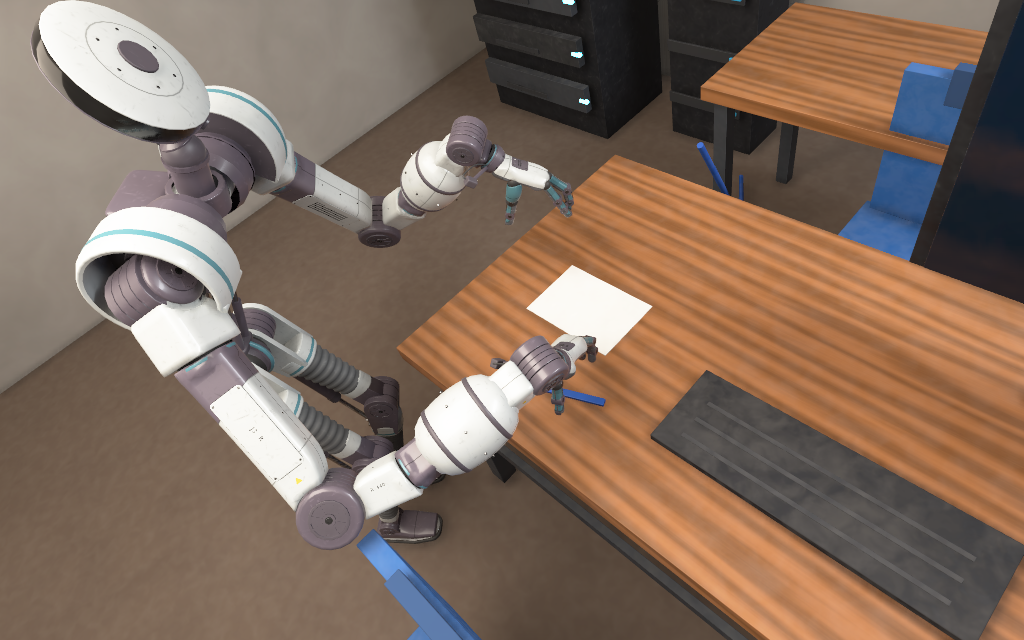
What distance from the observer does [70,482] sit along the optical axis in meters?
2.59

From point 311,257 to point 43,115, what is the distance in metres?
1.23

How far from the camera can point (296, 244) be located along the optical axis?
326.8 centimetres

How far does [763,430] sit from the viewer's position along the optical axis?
1.26 metres

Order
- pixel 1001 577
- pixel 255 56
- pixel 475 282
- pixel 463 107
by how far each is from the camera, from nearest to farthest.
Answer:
pixel 1001 577 < pixel 475 282 < pixel 255 56 < pixel 463 107

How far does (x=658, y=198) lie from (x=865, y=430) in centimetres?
82.7

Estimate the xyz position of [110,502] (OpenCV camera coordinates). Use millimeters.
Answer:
(-1564, 711, 2476)

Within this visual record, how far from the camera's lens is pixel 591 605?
184.0 centimetres

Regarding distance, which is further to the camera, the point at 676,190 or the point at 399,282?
the point at 399,282

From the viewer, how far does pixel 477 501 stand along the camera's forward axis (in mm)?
2129

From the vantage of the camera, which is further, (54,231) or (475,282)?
(54,231)

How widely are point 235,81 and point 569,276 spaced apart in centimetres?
239.9

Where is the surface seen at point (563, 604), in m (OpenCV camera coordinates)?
(0.151, 0.832, 1.859)

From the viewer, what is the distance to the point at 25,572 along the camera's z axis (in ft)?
7.74

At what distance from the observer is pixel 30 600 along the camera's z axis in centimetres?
227.6

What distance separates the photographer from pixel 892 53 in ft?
6.42

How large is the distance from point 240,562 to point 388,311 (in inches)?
44.75

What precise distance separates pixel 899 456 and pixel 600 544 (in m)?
0.99

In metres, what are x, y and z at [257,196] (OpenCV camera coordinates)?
(-1.407, -0.683, 3.514)

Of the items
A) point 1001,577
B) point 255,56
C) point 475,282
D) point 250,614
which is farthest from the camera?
point 255,56

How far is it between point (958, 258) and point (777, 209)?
1.61 metres

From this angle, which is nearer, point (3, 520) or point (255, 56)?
point (3, 520)

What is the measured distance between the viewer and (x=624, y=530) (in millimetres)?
1236
